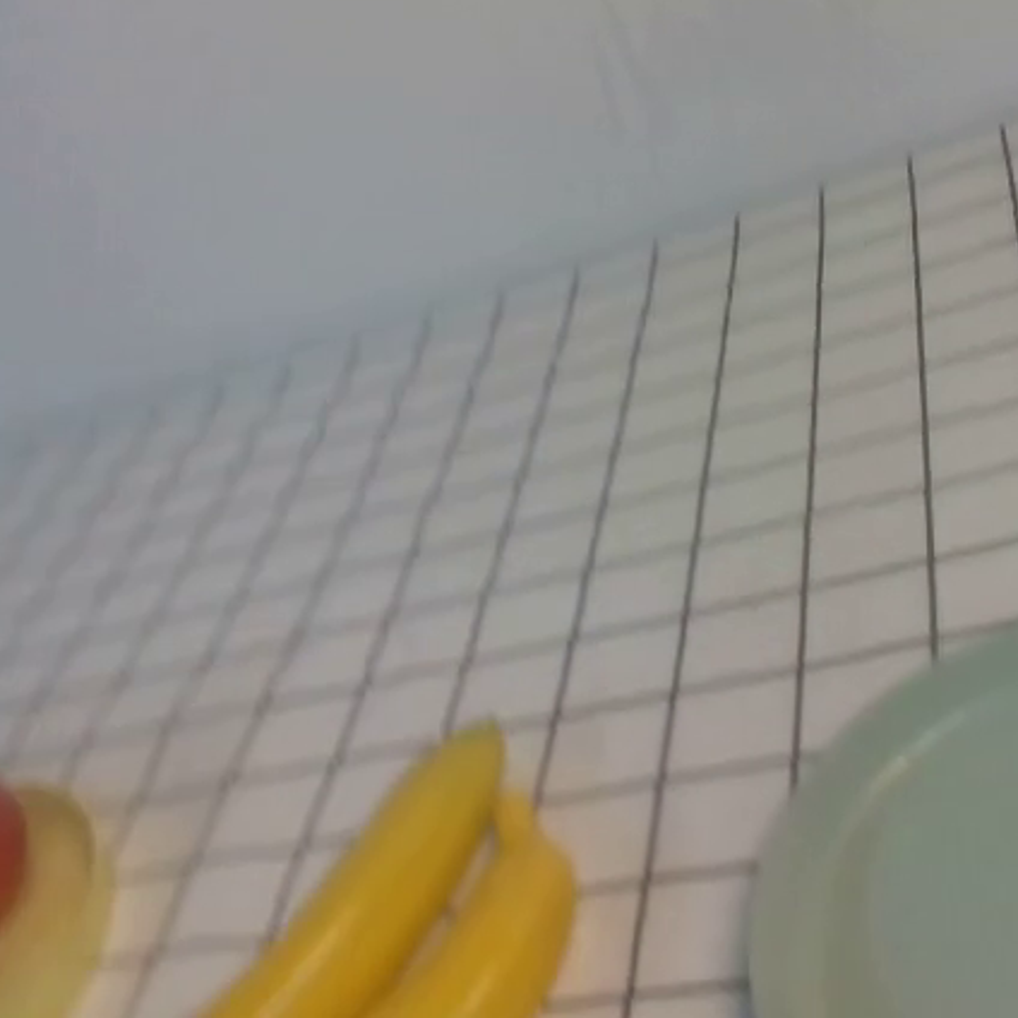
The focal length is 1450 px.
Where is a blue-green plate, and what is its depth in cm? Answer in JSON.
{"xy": [947, 875], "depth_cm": 43.6}
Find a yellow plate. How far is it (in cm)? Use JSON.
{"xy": [34, 963], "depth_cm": 54.4}
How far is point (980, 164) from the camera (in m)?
0.772
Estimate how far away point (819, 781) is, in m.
0.462
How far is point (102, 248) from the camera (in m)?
0.833
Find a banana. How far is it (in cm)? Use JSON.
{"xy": [351, 939], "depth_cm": 45.9}
